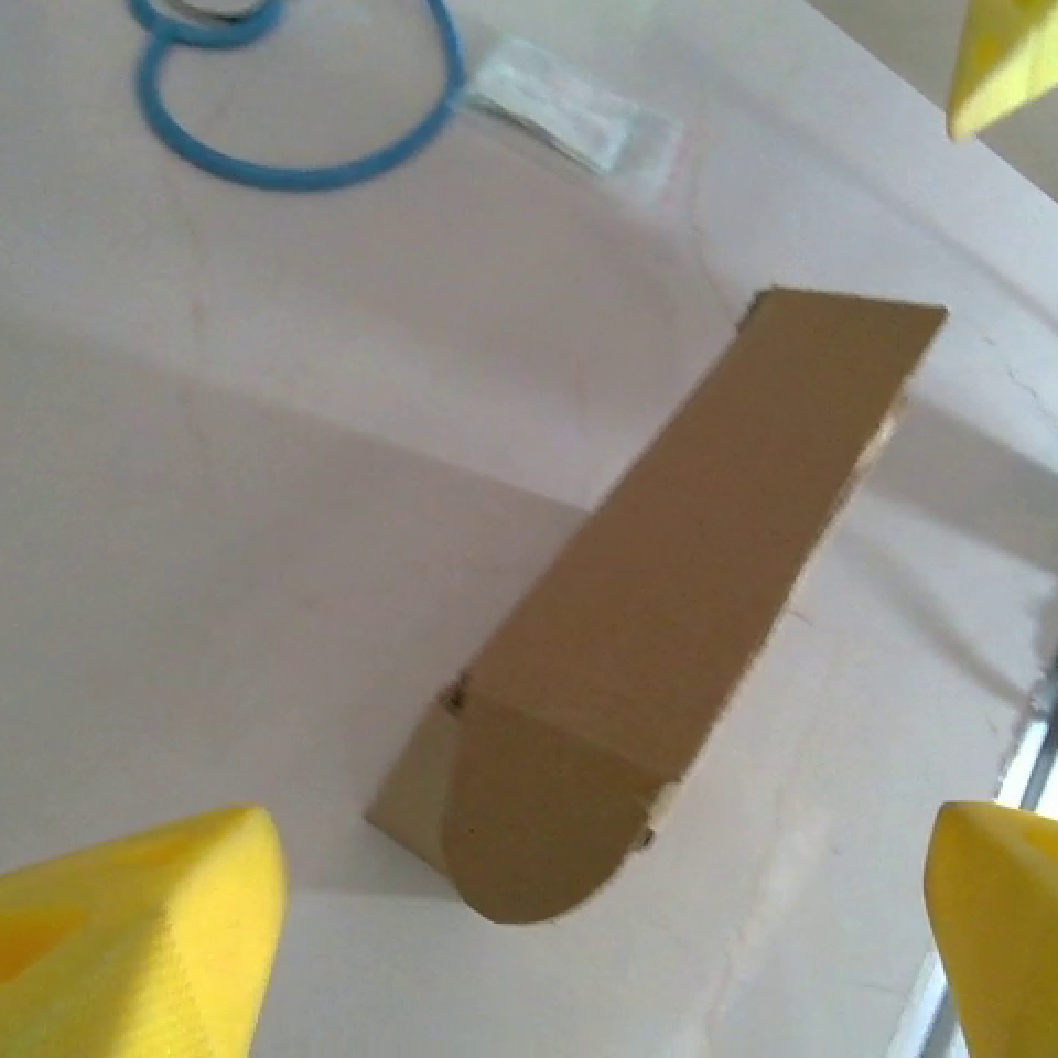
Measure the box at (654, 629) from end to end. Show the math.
True size ≈ 17.2 cm
Opposite edges: (452, 884), (913, 304)
Size in the image = √((913 - 452)² + (884 - 304)²) = 741 px
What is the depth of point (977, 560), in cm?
43.7
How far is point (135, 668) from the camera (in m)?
0.291
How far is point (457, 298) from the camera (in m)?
0.405
